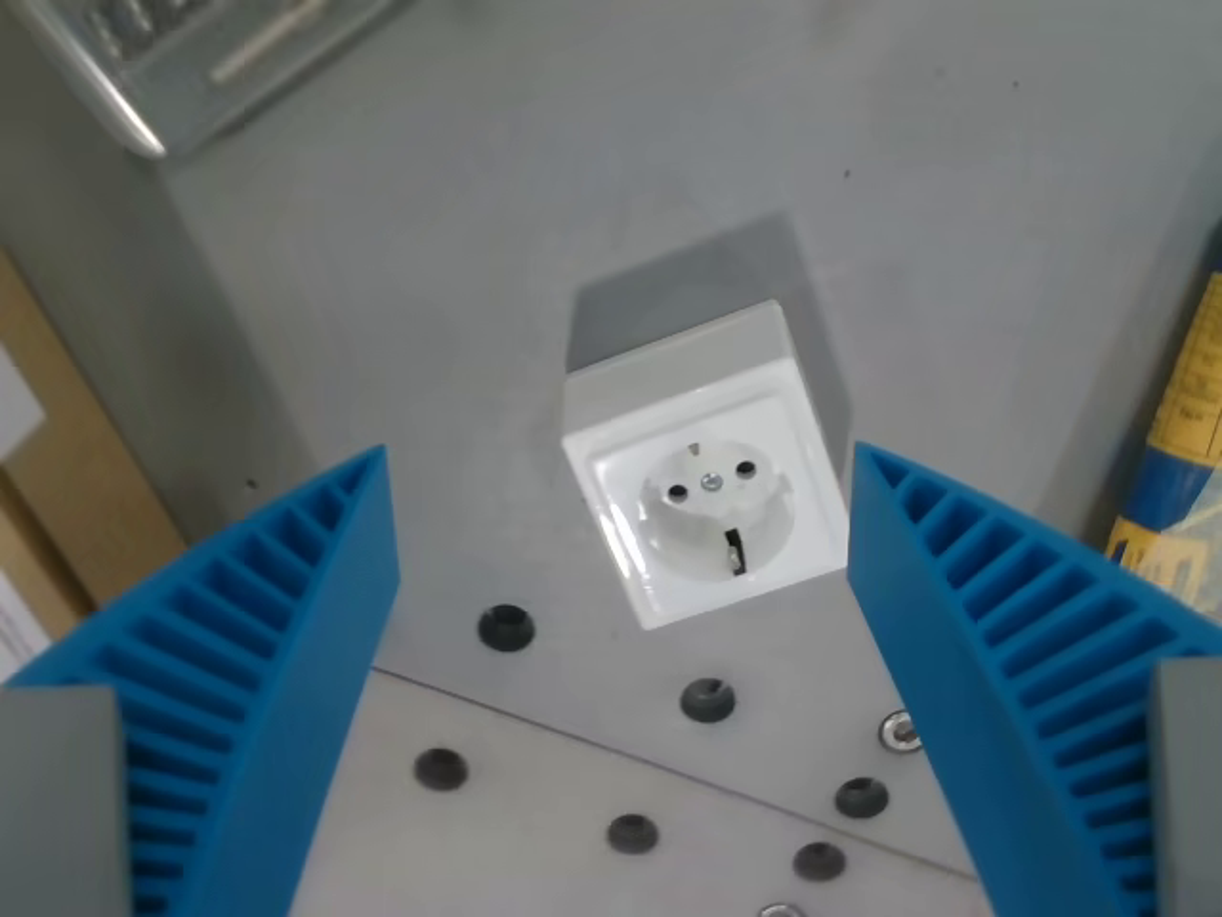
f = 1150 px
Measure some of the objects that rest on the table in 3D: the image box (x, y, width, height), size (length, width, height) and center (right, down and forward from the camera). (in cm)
white power socket: [563, 302, 285, 327], [6.3, 6.1, 5.0], [2.6, 0.0, 31.3] cm

